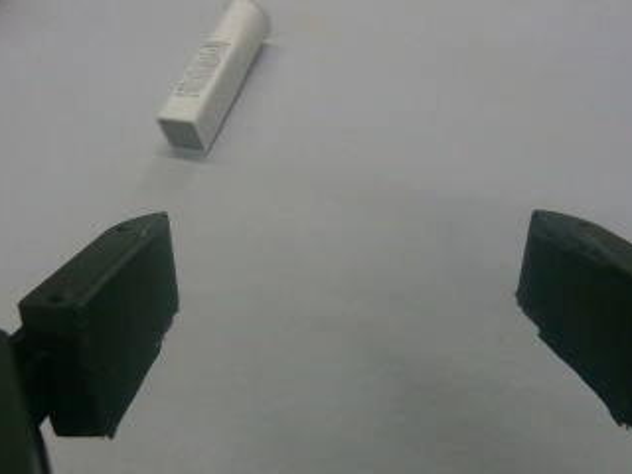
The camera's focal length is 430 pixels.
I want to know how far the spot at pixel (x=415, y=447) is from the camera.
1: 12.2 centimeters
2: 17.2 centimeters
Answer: 1
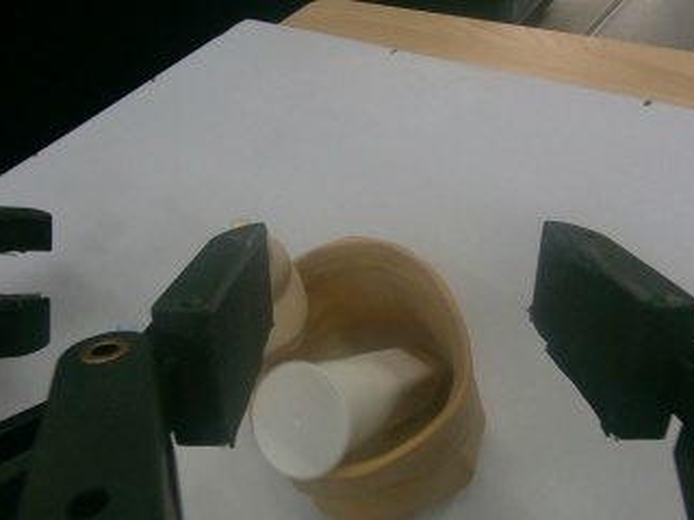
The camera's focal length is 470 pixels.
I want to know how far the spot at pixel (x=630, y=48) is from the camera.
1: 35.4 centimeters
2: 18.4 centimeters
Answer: 1
